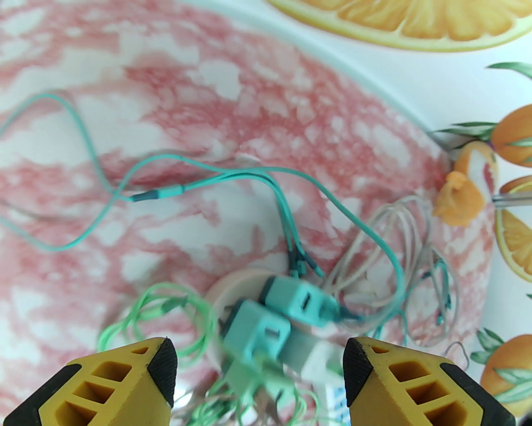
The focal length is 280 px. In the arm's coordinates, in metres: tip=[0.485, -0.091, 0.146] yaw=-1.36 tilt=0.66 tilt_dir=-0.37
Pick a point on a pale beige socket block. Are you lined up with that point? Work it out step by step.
Pale beige socket block: pixel (232, 287)
Where the gripper would land if lowered vertically: (176, 280)
Offset right in the picture ≈ 0.038 m
Offset up in the picture ≈ -0.002 m
Picture right, in the arm's axes = (cos(yaw), sin(yaw)) = (cos(-1.36), sin(-1.36)) = (0.209, -0.978)
Picture up, in the arm's axes = (-sin(yaw), cos(yaw)) = (0.978, 0.209)
Move = offset right * picture right + offset up * picture up = 0.038 * (0.209, -0.978) + (-0.002) * (0.978, 0.209) = (0.006, -0.038) m
New position = tip + move = (0.485, -0.091) + (0.006, -0.038) = (0.491, -0.129) m
Length of the move = sqrt(0.006^2 + (-0.038)^2) = 0.038 m
Lined up (within 0.02 m)? 0.038 >= 0.02, so no
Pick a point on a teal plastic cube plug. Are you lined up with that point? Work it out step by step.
Teal plastic cube plug: pixel (257, 329)
Where the gripper would land if lowered vertically: (176, 280)
Offset right in the picture ≈ 0.038 m
Offset up in the picture ≈ -0.022 m
Picture right, in the arm's axes = (cos(yaw), sin(yaw)) = (cos(-1.36), sin(-1.36)) = (0.209, -0.978)
Picture up, in the arm's axes = (-sin(yaw), cos(yaw)) = (0.978, 0.209)
Move = offset right * picture right + offset up * picture up = 0.038 * (0.209, -0.978) + (-0.022) * (0.978, 0.209) = (-0.014, -0.042) m
New position = tip + move = (0.485, -0.091) + (-0.014, -0.042) = (0.471, -0.133) m
Length of the move = sqrt((-0.014)^2 + (-0.042)^2) = 0.044 m
Lined up (within 0.02 m)? 0.044 >= 0.02, so no
